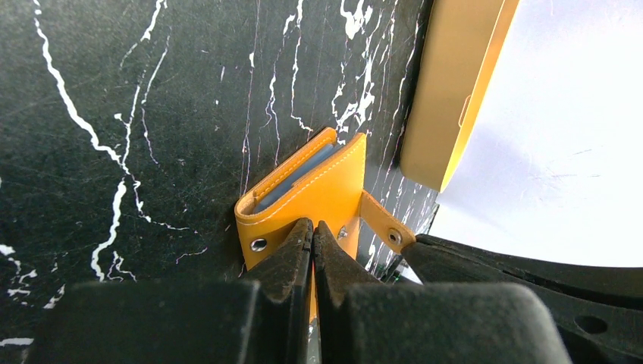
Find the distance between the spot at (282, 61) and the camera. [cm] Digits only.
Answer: 11.5
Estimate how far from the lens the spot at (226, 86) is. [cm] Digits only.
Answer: 9.8
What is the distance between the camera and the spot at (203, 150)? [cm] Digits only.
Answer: 10.0
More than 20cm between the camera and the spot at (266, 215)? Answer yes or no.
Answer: No
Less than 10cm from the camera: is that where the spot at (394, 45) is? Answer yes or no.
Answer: No
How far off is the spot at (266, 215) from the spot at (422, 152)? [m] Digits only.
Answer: 0.187
